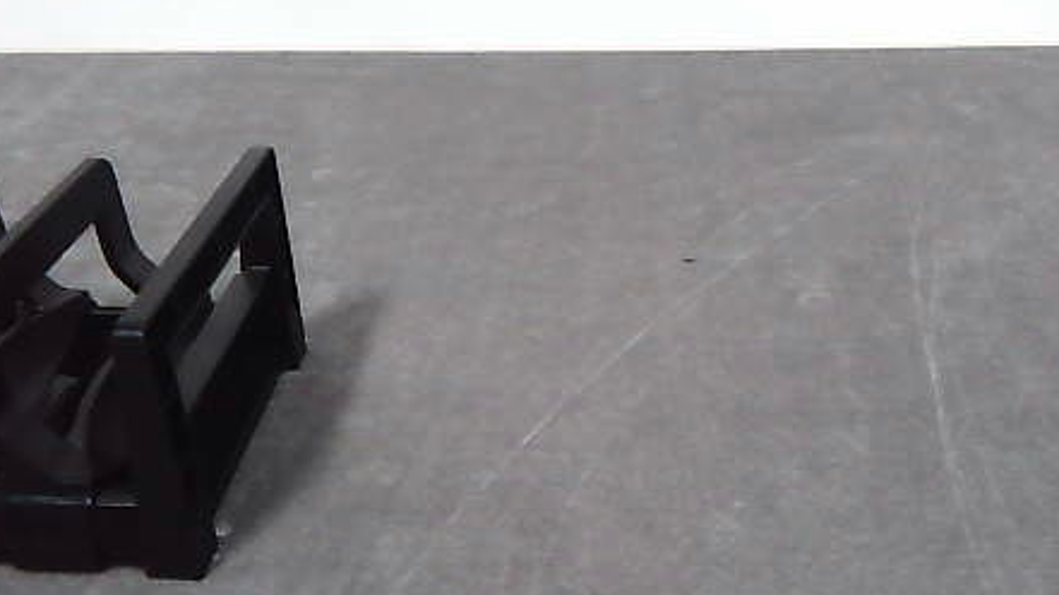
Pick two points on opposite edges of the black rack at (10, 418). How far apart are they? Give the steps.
Real span ≈ 10.2 cm
Opposite edges: (39, 205), (39, 567)
Span in pixels = 567 − 205 = 362 px
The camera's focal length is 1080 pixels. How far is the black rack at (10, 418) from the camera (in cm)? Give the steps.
Distance = focal length × real span ÷ span in pixels = 1080 × 10.2 ÷ 362 = 30.4 cm
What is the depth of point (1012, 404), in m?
0.36
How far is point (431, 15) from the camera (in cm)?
66.5
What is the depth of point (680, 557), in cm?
30.2
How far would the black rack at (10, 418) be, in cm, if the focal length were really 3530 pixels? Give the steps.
Distance = focal length × real span ÷ span in pixels = 3530 × 10.2 ÷ 362 = 99.5 cm
